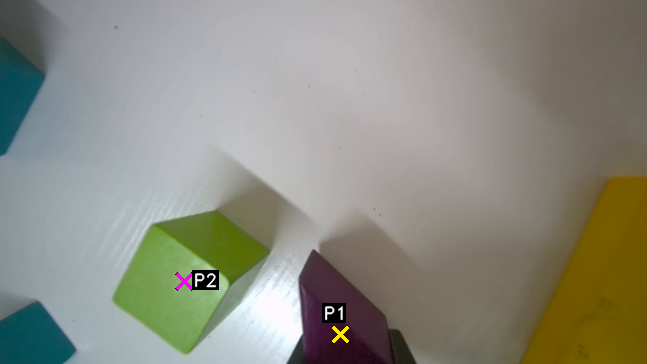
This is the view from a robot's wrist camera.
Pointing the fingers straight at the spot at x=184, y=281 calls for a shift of 0.052 m to the left and 0.035 m up.
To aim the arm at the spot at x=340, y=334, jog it 0.003 m to the left and 0.023 m up.
